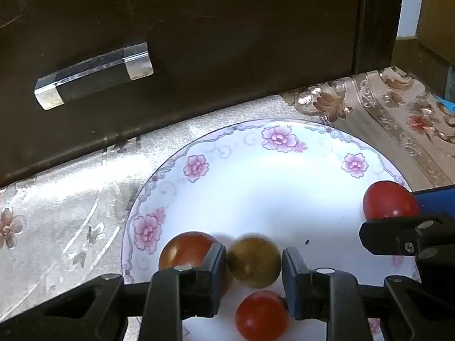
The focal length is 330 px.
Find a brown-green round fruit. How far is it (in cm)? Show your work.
Position in the image: (253, 256)
Edges: (253, 235), (253, 287)
Span in the image = 287 − 235 = 52 px
True span ≈ 2.4 cm
Depth = focal length × true span / span in the image = 330 × 2.4 / 52 = 15.2 cm
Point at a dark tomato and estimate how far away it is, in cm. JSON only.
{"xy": [385, 200], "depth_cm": 15.7}
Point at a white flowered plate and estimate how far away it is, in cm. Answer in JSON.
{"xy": [292, 181], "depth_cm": 23.3}
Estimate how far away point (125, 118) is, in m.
0.255
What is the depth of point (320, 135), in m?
0.232
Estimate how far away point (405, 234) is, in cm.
13.0
